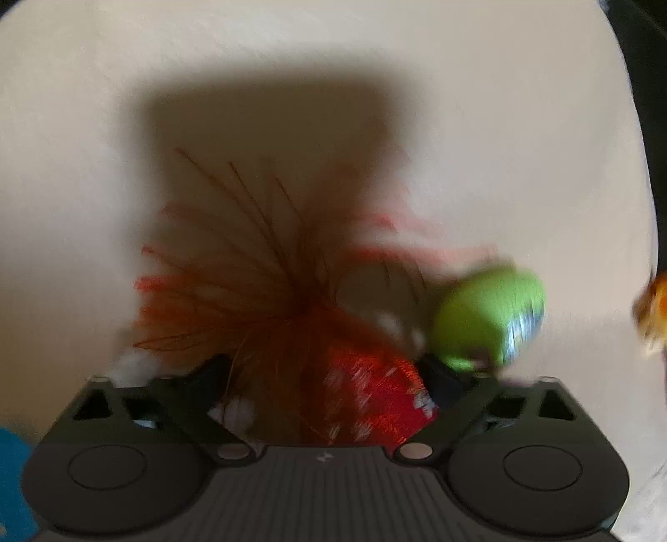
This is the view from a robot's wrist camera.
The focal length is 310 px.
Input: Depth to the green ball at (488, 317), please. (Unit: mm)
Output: 122 mm
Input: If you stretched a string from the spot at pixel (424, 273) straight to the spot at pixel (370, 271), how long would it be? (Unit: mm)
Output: 27 mm
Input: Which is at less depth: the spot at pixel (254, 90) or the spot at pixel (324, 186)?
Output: the spot at pixel (254, 90)
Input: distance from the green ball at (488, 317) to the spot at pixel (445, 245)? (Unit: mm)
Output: 39 mm
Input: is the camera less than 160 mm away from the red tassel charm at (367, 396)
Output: yep
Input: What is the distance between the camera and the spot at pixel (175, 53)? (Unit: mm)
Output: 85 mm
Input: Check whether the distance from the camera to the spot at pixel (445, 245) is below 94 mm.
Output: nope
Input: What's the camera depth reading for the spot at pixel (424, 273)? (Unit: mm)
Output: 136 mm
